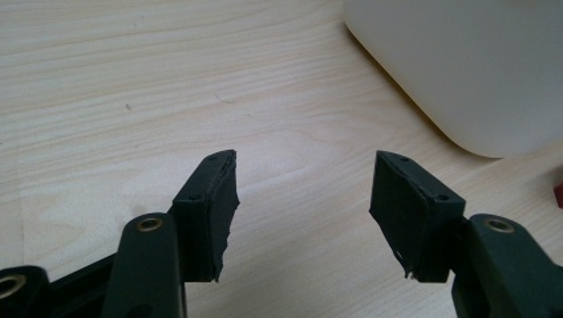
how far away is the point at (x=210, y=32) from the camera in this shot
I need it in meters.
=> Approximately 0.212m.
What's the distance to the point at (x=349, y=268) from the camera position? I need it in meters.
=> Approximately 0.135m.
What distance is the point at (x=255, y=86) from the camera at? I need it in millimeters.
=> Approximately 188mm.
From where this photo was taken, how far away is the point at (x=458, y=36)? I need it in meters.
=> Approximately 0.144m.
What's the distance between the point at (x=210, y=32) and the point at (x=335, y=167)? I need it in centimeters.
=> Approximately 13.7cm.
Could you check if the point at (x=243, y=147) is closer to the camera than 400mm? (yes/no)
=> Yes.
